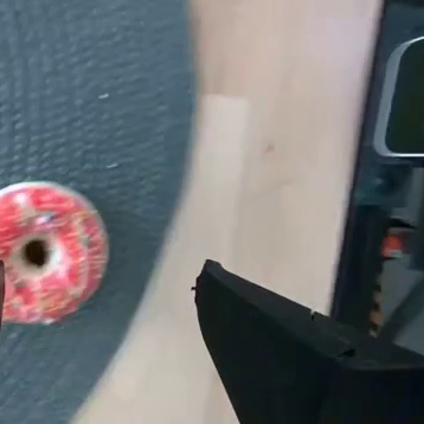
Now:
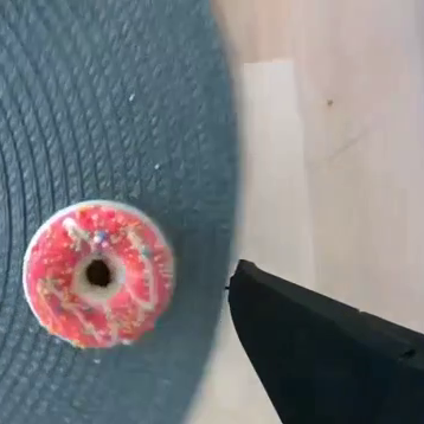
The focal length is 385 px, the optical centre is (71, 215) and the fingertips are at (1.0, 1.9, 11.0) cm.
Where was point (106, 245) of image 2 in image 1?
[50, 227]
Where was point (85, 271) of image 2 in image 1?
[25, 247]
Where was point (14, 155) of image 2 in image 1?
out of view
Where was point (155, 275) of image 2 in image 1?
[89, 264]
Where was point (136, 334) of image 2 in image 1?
[59, 315]
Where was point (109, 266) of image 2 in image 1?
[46, 247]
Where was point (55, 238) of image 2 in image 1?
[3, 210]
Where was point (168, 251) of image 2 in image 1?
[106, 245]
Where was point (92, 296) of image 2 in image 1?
[26, 272]
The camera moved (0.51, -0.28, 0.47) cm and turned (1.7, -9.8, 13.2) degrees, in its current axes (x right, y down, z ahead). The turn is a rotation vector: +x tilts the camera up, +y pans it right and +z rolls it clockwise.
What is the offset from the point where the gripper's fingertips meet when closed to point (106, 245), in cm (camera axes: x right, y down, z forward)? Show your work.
Same point in image 1: (50, 227)
Lens distortion: small
With the camera's turn undone = (50, 227) rotated by (-1.7, 9.8, -13.2) degrees = (120, 235)
Shift in x = 120 - 106 = 14 px
Pixels from centre = 120 - 71 = 49 px
Depth = (focal length * move right - pixels from centre * move ahead) / shift = (385 * 0.51 - 49 * 0.47) / 14 = (196.35 - 23.03) / 14 = 173.32 / 14 = 12.4 cm
Right of the camera = (x - centre x) * depth / focal length = (106 - 71) * 12.4 / 385 = 1.1 cm
Down from the camera = (y - centre y) * depth / focal length = (245 - 215) * 12.4 / 385 = 1.0 cm
From the fingertips = (right, down, depth) - fingertips = (1.1, 1.0, 12.4) - (1.0, 1.9, 11.0) = (0.1, -0.9, 1.4) cm
Would the fingertips close on that exact spot? no
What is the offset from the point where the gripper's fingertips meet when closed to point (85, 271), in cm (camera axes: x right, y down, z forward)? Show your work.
Same point in image 1: (25, 247)
Lens distortion: small
With the camera's turn undone = (25, 247) rotated by (-1.7, 9.8, -13.2) degrees = (100, 260)
Shift in x = 100 - 85 = 15 px
Pixels from centre = 100 - 71 = 29 px
Depth = (focal length * move right - pixels from centre * move ahead) / shift = (385 * 0.51 - 29 * 0.47) / 15 = (196.35 - 13.63) / 15 = 182.72 / 15 = 12.2 cm
Right of the camera = (x - centre x) * depth / focal length = (85 - 71) * 12.2 / 385 = 0.4 cm
Down from the camera = (y - centre y) * depth / focal length = (271 - 215) * 12.2 / 385 = 1.8 cm
From the fingertips = (right, down, depth) - fingertips = (0.4, 1.8, 12.2) - (1.0, 1.9, 11.0) = (-0.6, -0.1, 1.2) cm
Would the fingertips close on that exact spot? maybe
